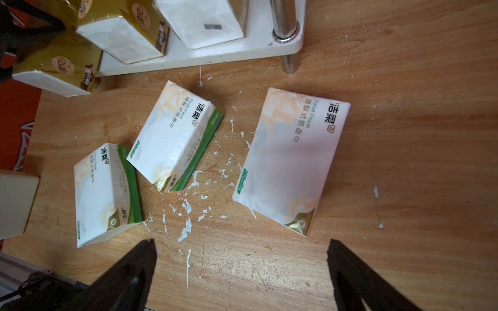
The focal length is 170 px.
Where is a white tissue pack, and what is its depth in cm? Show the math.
Location: (279, 187)
Edges: (269, 217), (309, 95)
Apparent size = √((309 - 269)² + (217 - 95)²) = 128 px
Real size ≈ 12.9 cm
Distance from the camera = focal length · real size / apparent size = 170 · 12.9 / 128 = 17.1 cm
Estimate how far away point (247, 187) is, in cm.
19.5
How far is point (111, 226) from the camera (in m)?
0.261
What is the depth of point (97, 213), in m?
0.271
